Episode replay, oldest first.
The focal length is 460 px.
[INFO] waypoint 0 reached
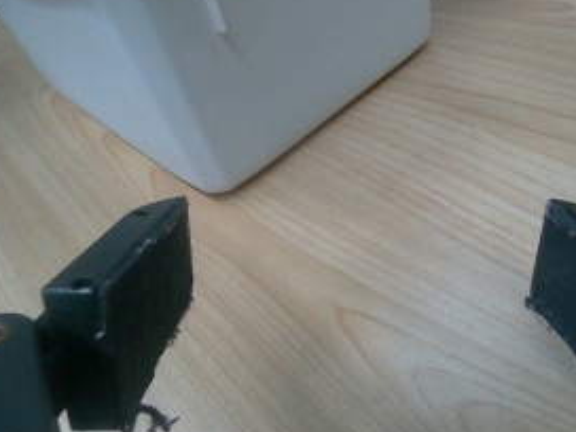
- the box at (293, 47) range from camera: 0.180 m
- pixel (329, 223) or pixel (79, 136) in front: pixel (329, 223)
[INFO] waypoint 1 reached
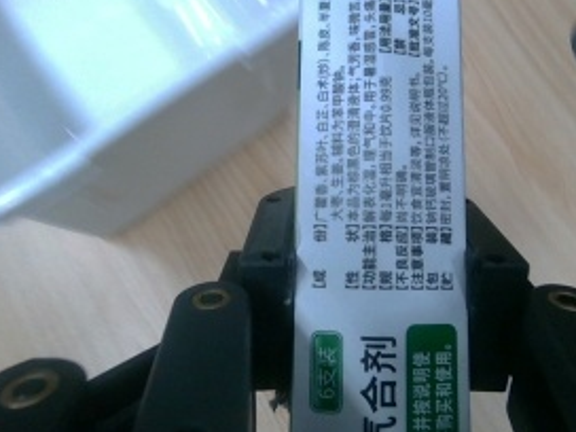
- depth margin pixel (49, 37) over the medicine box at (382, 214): 0.241 m
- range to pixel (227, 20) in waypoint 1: 0.327 m
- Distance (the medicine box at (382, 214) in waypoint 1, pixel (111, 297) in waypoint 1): 0.247 m
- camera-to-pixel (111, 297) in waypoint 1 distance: 0.288 m
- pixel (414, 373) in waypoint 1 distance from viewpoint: 0.076 m
